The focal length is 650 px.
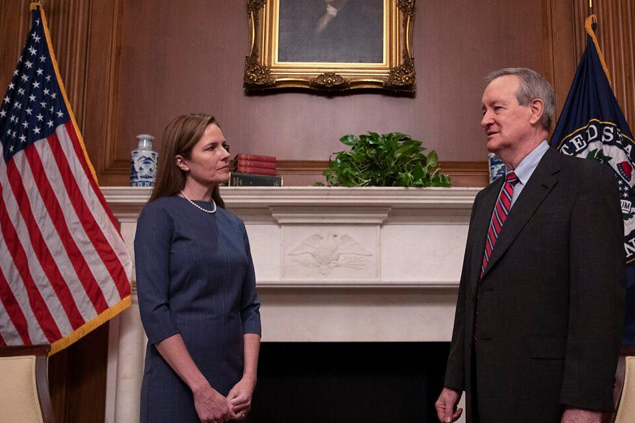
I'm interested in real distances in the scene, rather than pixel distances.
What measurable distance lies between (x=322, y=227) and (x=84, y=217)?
3.70ft

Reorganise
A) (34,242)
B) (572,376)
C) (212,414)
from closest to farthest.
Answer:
1. (572,376)
2. (212,414)
3. (34,242)

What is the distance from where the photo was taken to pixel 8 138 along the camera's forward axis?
3.29 meters

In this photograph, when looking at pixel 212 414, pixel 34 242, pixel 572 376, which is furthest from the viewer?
pixel 34 242

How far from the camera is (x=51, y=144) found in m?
3.28

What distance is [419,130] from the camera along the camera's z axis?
3.62m

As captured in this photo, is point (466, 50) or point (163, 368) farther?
point (466, 50)

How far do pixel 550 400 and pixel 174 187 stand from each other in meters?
1.20

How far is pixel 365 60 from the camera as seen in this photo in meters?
3.65

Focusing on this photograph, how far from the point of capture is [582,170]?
1.62 meters

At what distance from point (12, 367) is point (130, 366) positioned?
78 cm

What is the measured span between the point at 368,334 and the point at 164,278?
1.62 metres

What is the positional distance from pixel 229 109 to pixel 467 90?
4.37 feet

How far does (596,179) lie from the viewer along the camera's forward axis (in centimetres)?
159

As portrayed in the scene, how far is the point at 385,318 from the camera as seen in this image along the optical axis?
3254 mm

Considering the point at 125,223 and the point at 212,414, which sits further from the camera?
the point at 125,223

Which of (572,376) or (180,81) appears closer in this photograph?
(572,376)

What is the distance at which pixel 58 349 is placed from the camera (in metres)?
3.05

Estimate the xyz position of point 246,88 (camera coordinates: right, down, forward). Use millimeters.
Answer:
(-394, -685, 3665)

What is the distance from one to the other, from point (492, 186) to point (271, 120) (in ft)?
6.16

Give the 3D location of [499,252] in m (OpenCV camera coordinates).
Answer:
(0.46, 0.11, 1.64)

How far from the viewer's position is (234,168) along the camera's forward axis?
3479 millimetres

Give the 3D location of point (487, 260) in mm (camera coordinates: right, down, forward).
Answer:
(456, 131, 1732)
